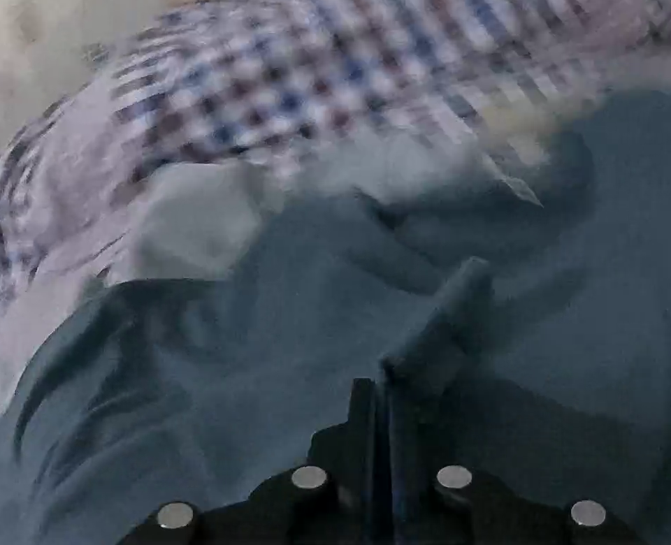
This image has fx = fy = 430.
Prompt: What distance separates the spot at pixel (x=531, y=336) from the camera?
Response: 15.0 cm, roughly.

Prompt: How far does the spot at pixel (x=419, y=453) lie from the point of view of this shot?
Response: It's 8.5 cm away.

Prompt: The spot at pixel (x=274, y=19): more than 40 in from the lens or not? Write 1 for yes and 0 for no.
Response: 0

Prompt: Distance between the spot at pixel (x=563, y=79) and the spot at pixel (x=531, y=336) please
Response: The distance is about 48.2 cm.

